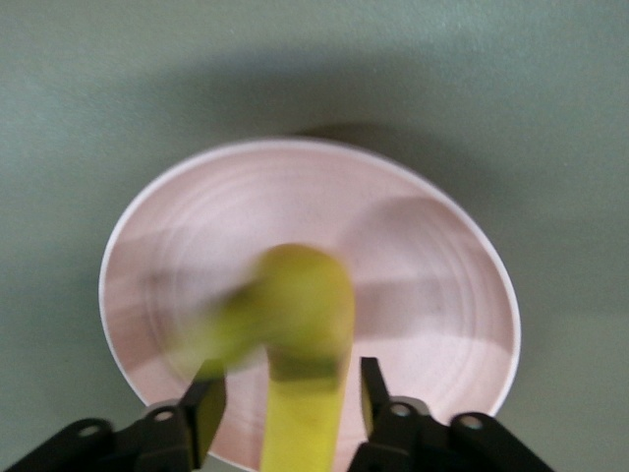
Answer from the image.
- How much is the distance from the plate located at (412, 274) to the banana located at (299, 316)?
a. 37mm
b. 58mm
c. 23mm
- b
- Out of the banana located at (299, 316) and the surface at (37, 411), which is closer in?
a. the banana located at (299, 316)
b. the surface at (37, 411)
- a
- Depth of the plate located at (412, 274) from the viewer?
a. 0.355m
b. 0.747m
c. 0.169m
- c
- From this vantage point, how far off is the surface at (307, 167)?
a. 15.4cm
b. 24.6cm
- a
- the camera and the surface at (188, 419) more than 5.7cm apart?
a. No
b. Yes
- b
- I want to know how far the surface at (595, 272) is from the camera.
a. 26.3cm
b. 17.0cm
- b
